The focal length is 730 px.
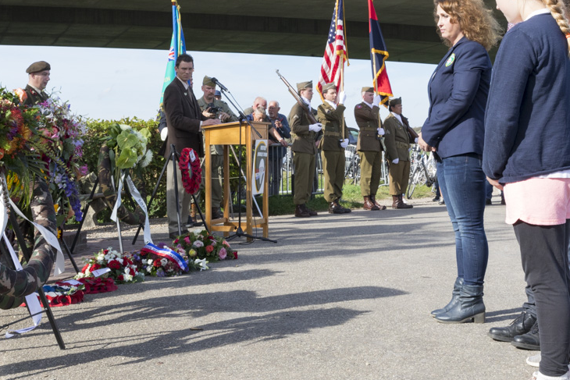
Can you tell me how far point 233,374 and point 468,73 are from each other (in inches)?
98.7

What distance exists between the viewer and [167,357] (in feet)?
14.6

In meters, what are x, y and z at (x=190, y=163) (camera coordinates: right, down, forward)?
(-1.19, -0.34, 9.29)

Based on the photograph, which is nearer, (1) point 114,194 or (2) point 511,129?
(2) point 511,129

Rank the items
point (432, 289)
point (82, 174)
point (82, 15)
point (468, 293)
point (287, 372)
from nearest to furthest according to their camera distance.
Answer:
point (287, 372) → point (468, 293) → point (432, 289) → point (82, 174) → point (82, 15)

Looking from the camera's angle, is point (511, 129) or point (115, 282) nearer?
point (511, 129)

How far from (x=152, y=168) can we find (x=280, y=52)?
17.1 meters

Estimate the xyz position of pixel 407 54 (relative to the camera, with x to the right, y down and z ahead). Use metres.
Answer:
(4.93, -5.48, 29.39)

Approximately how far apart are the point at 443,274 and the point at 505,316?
172cm

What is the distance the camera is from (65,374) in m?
4.15

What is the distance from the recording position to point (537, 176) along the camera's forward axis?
332 centimetres

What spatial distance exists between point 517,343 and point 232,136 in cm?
523

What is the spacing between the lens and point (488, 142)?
3.46 metres

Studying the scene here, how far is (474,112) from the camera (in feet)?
16.4

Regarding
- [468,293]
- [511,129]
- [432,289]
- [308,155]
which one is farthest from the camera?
[308,155]

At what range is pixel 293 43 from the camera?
27.1 metres

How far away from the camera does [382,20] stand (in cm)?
2450

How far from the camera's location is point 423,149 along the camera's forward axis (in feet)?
17.4

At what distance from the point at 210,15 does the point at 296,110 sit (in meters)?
12.0

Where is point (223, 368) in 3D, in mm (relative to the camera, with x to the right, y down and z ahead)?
(-349, 1016, 4209)

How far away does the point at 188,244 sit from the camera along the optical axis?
7.68m

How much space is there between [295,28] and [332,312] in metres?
20.9
